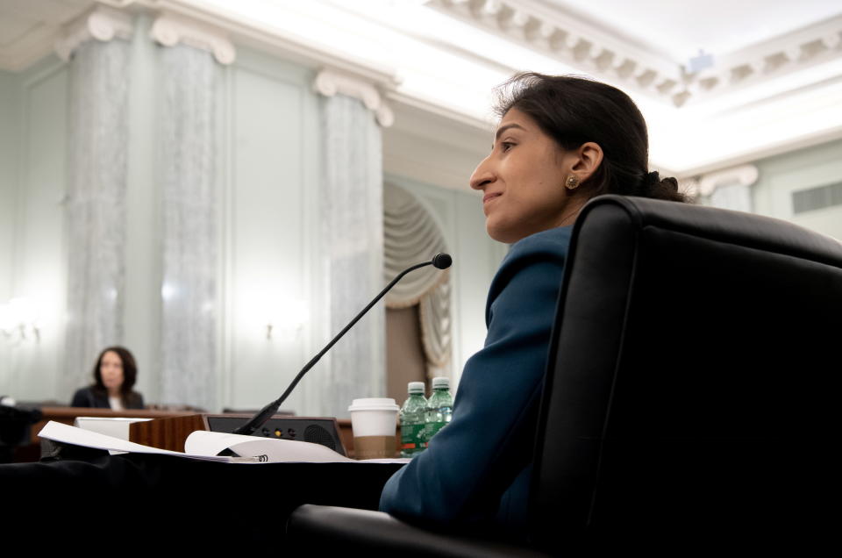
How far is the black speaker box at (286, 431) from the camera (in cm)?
194.1
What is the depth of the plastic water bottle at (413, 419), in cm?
224.2
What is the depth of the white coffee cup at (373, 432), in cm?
213.9
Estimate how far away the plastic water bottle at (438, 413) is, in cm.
225.4
